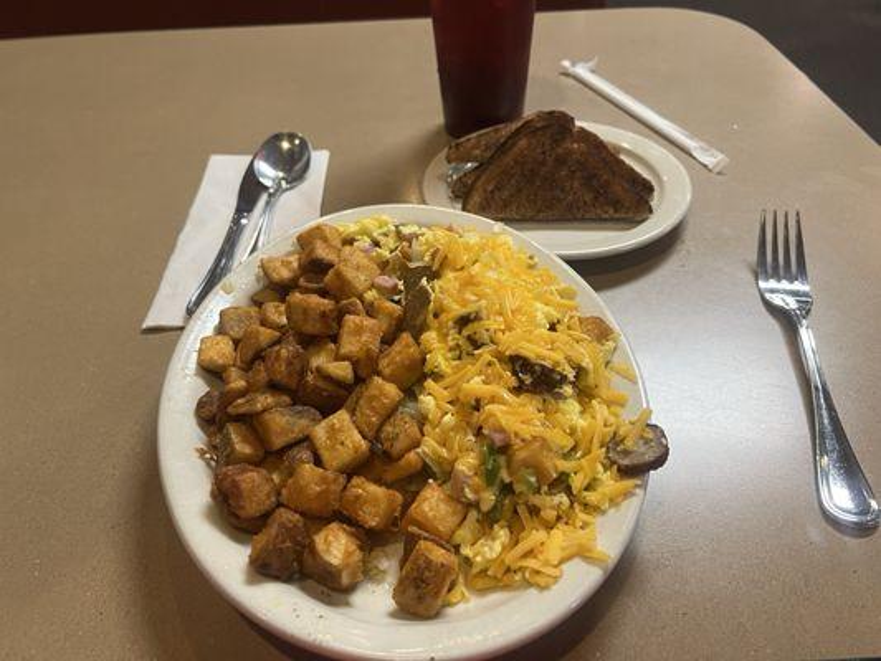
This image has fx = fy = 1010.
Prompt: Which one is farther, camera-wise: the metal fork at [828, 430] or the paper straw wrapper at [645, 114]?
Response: The paper straw wrapper

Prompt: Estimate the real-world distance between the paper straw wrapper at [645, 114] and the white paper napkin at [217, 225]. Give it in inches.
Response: Roughly 12.5 inches

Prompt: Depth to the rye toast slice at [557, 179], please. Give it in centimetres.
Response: Roughly 63.7 centimetres

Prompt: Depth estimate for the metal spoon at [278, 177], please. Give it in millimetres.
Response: Roughly 679 millimetres

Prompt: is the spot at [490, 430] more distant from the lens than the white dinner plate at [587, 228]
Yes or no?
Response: No

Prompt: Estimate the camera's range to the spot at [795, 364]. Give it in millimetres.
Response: Roughly 573 millimetres

